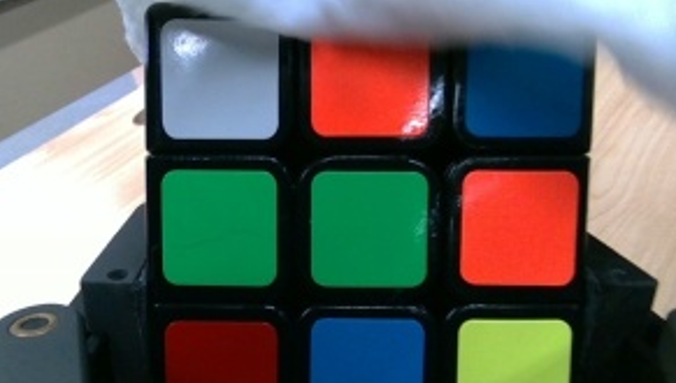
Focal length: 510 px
1. Please report the distance between the lens and point 217,335.
Around 72 mm
2. Which is the more distant of point 63,17 and point 87,145?
Point 63,17
3. Judging by depth only, is point 87,8 nearer to the viewer than point 207,22?
Nope
4. Tell me how far into the scene point 75,35 sits, measured from the camera.
Around 1525 mm
5. Determine the distance from point 87,145 to point 217,335.
Around 448 mm
6. For this image, determine the depth of point 349,68.
Around 71 mm
